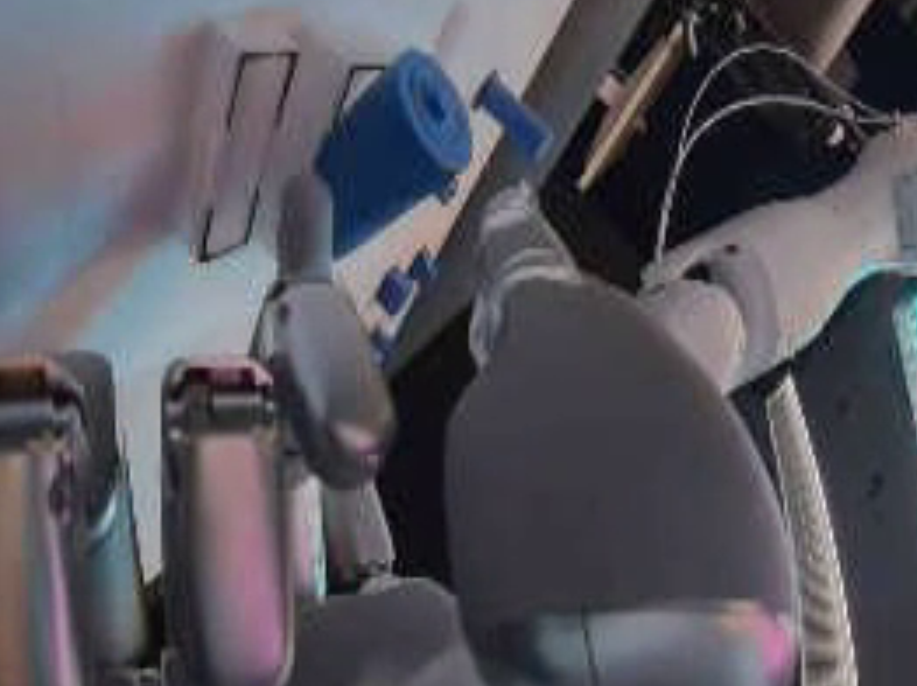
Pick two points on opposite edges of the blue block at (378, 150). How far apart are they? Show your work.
Real span ≈ 3.0 cm
Edge pixels: (343, 115), (424, 197)
Apparent span = √((424 − 343)² + (197 − 115)²) = 115 px
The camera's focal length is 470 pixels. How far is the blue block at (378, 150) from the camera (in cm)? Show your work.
Depth = focal length × real span ÷ apparent span = 470 × 3.0 ÷ 115 = 12.3 cm
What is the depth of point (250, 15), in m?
0.106
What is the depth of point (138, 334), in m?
0.143
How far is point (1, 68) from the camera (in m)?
0.064
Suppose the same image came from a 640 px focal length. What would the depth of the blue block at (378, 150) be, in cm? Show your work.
Depth = focal length × real span ÷ apparent span = 640 × 3.0 ÷ 115 = 16.7 cm
